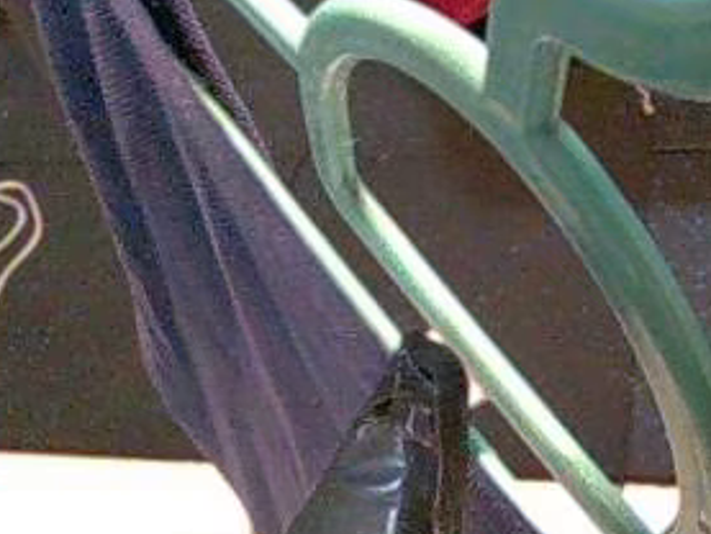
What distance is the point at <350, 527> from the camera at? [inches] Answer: Approximately 2.9 inches.
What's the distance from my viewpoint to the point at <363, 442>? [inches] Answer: Approximately 3.3 inches.
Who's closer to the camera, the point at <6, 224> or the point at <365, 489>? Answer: The point at <365, 489>.
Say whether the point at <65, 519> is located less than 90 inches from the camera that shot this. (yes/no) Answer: Yes.
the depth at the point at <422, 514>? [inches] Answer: Approximately 3.0 inches.
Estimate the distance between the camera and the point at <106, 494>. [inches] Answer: Approximately 41.3 inches.
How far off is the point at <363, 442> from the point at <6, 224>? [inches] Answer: Approximately 49.5 inches.
